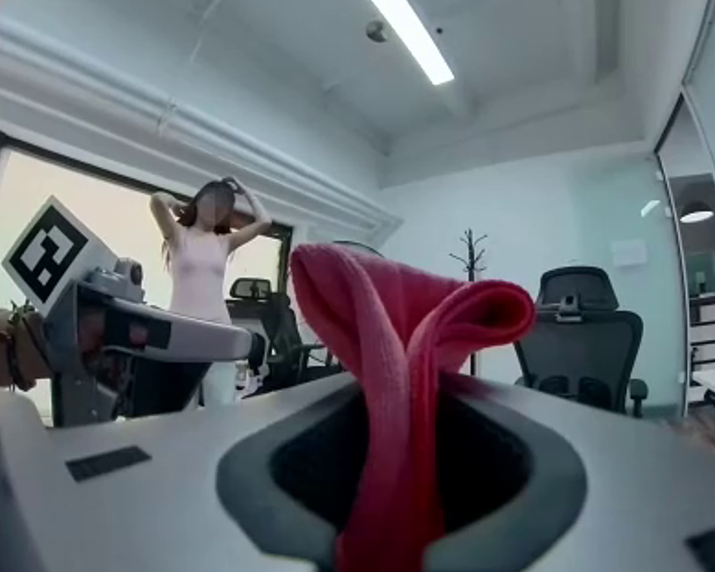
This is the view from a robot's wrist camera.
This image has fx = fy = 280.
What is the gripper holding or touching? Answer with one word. Cloth
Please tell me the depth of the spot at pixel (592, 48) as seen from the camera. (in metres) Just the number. 1.39
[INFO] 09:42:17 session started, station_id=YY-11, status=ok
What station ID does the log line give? The station ID is YY-11.
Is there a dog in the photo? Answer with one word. No
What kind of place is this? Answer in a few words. An office room
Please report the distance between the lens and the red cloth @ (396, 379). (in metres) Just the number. 0.09
